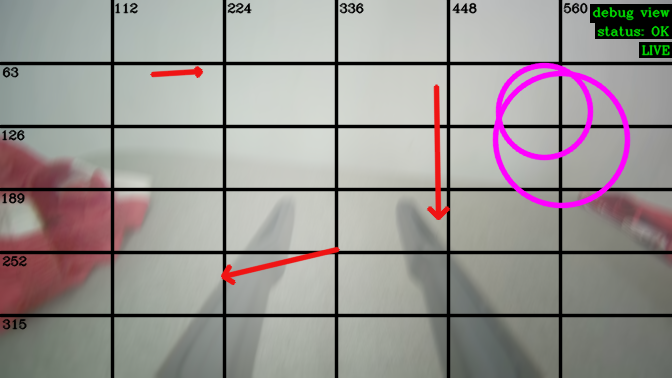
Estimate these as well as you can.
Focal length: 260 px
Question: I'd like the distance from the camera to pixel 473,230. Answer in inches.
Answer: 12.0 inches

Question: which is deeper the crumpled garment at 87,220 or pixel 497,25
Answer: pixel 497,25

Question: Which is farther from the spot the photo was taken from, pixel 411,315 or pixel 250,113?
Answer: pixel 250,113

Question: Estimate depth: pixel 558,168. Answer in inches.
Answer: 26.0 inches

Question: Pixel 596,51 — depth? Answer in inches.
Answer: 20.3 inches

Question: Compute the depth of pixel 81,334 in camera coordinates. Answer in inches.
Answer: 6.0 inches

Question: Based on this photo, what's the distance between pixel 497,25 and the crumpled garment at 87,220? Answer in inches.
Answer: 27.2 inches

